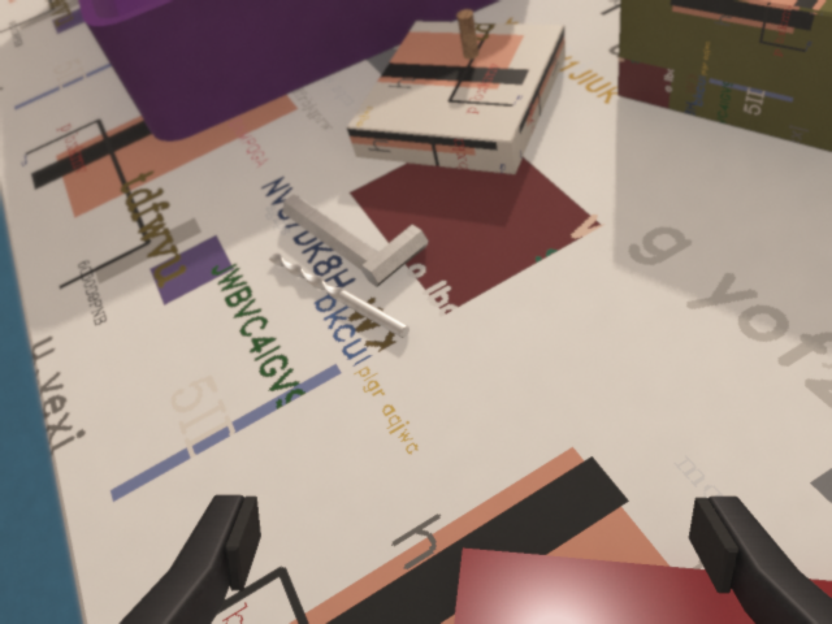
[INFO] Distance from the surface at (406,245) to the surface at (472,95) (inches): 2.7 in
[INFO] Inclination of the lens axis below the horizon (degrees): 50°
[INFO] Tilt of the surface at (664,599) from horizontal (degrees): 0°
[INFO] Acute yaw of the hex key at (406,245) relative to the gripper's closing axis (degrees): 47°
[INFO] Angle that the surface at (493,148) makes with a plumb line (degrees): 0°
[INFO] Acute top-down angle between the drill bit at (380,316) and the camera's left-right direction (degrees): 40°
